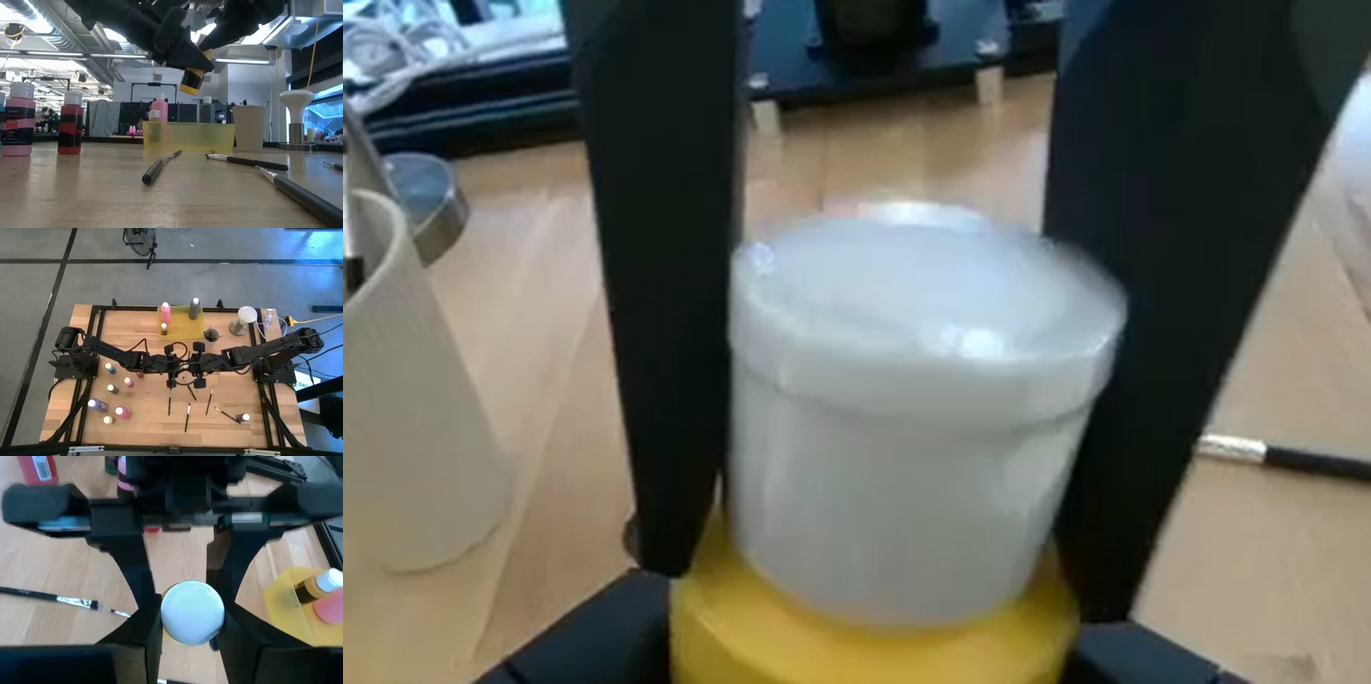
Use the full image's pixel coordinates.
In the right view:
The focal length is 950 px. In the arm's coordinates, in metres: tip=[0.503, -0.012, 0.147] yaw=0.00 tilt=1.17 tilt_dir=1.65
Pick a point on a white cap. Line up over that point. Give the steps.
White cap: at (920, 392)
Going straight down, the gripper lands at: (826, 590)
Offset right in the picture ≈ 0.012 m
Offset up in the picture ≈ -0.024 m, after correcting for the viewing angle (in raw pixels, the point is above the landing spot)
Picture right, in the arm's axes = (cos(yaw), sin(yaw)) = (cos(0.00), sin(0.00)) = (1.000, 0.000)
Picture up, in the arm's axes = (-sin(yaw), cos(yaw)) = (0.000, 1.000)
Move = offset right · picture right + offset up · picture up = 0.012 · (1.000, 0.000) + (-0.024) · (0.000, 1.000) = (0.012, -0.024) m
New position = tip + move = (0.503, -0.012) + (0.012, -0.024) = (0.515, -0.036) m
Distance to move = √(0.012² + (-0.024)²) = 0.027 m
Lined up before the move (within 0.02 m)? 0.027 ≥ 0.02, so no
